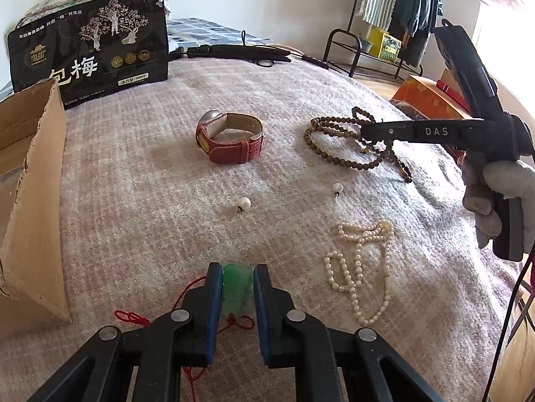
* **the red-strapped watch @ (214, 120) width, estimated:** 0.057m.
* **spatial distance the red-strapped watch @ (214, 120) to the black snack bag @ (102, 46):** 0.218m.
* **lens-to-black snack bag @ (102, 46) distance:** 0.223m.
